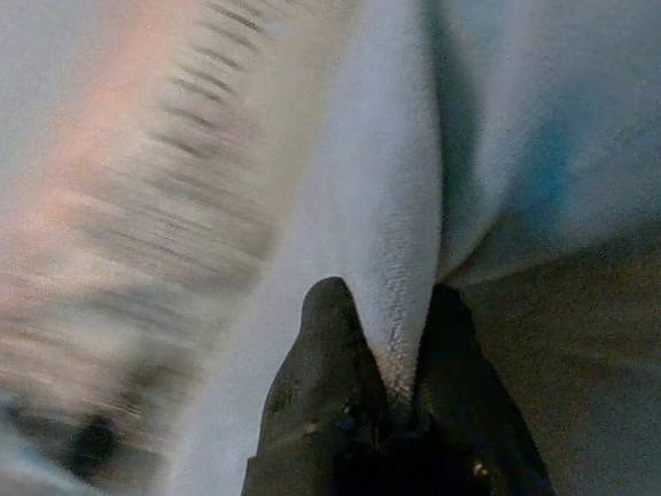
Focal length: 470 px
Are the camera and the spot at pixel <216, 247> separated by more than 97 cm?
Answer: no
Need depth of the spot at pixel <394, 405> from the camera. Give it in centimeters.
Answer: 6.2
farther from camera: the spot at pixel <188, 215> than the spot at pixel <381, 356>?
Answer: yes
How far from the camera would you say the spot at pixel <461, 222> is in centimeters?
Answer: 7.2
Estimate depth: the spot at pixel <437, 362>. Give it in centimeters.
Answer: 6.3
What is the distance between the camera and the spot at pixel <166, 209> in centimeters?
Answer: 67.9
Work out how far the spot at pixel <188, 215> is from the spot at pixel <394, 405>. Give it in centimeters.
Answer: 65.2
